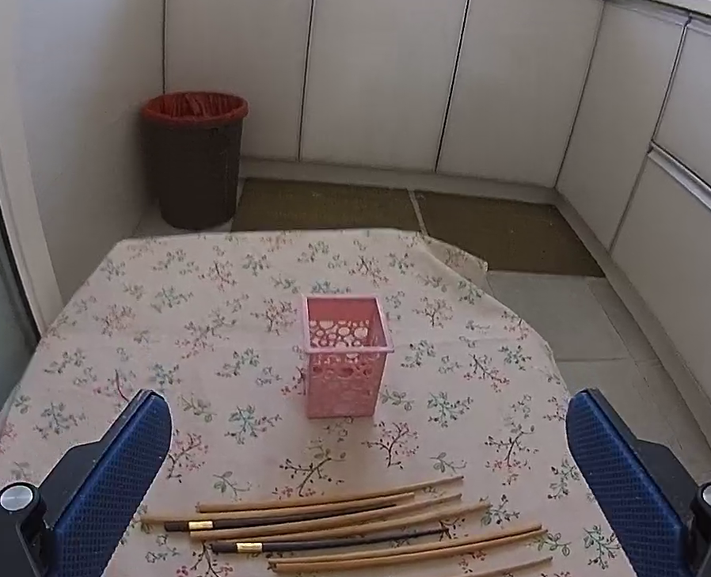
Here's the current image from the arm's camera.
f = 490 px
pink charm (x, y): pink charm not visible
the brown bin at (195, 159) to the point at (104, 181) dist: 9 inches
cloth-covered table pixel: (150, 297)
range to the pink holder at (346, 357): 17 inches
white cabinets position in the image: (388, 60)
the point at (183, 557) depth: 13 inches
